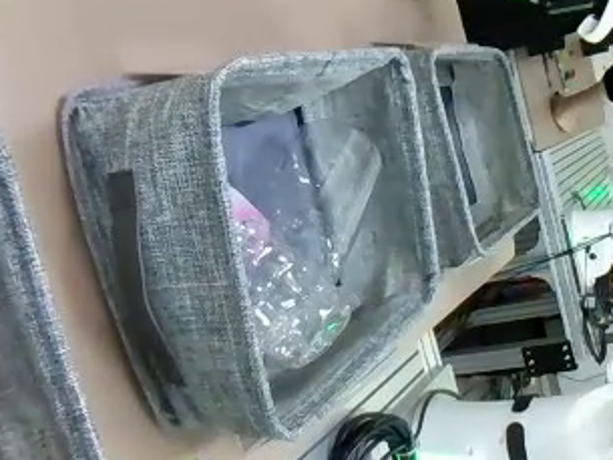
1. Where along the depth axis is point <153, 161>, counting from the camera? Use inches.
Roughly 15.0 inches.
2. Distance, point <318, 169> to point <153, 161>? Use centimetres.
My estimate is 26.8 centimetres.
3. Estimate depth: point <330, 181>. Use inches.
Point <330, 181> sits about 25.0 inches away.
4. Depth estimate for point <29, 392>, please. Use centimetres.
Approximately 33.6 centimetres.
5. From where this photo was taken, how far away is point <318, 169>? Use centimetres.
Looks like 63.3 centimetres.
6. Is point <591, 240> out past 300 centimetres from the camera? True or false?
false
